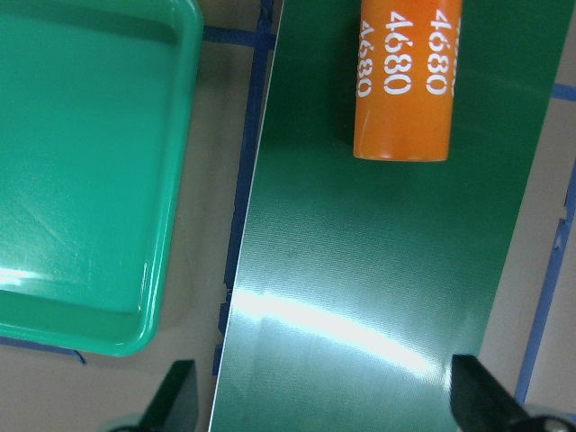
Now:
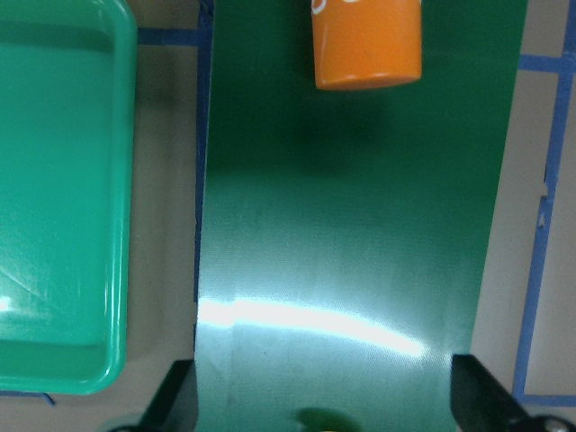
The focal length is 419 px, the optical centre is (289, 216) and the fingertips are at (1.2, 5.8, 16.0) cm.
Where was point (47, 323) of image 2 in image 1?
[87, 287]
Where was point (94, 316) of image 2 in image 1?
[131, 285]
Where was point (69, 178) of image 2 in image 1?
[125, 156]
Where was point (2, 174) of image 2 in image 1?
[64, 145]
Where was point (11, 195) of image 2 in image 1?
[69, 165]
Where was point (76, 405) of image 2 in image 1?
[105, 366]
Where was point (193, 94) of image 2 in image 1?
[245, 89]
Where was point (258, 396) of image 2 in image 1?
[277, 392]
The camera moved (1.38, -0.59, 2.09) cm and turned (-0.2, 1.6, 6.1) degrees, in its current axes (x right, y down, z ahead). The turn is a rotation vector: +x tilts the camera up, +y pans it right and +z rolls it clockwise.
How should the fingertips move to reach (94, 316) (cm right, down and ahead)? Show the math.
Same point in image 1: (131, 285)
Lens distortion: small
Corrected for the turn = (131, 285) rotated by (0.2, -1.6, -6.1) degrees = (126, 301)
Parallax in x = 126 - 94 = 32 px
Pixels from centre = 126 - 289 = -163 px
Depth = (focal length * move right - pixels from centre * move ahead) / parallax = (419 * 1.38 - (-163) * 2.09) / 32 = (578.22 - (-340.67)) / 32 = 918.89 / 32 = 28.7 cm
Right of the camera = (x - centre x) * depth / focal length = (94 - 289) * 28.7 / 419 = -13.4 cm
Down from the camera = (y - centre y) * depth / focal length = (316 - 216) * 28.7 / 419 = 6.8 cm
Offset = (right, down, depth) - fingertips = (-13.4, 6.8, 28.7) - (1.2, 5.8, 16.0) = (-14.6, 1.0, 12.7) cm
Between the fingers? no
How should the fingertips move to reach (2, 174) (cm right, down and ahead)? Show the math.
Same point in image 1: (64, 145)
Lens distortion: small
Corrected for the turn = (64, 145) rotated by (0.2, -1.6, -6.1) degrees = (42, 168)
Parallax in x = 42 - 2 = 40 px
Pixels from centre = 42 - 289 = -247 px
Depth = (focal length * move right - pixels from centre * move ahead) / parallax = (419 * 1.38 - (-247) * 2.09) / 40 = (578.22 - (-516.23)) / 40 = 1094.45 / 40 = 27.4 cm
Right of the camera ~ -18.9 cm
Down from the camera ~ -2.7 cm
Offset = (right, down, depth) - fingertips = (-18.9, -2.7, 27.4) - (1.2, 5.8, 16.0) = (-20.1, -8.5, 11.4) cm
Between the fingers? no
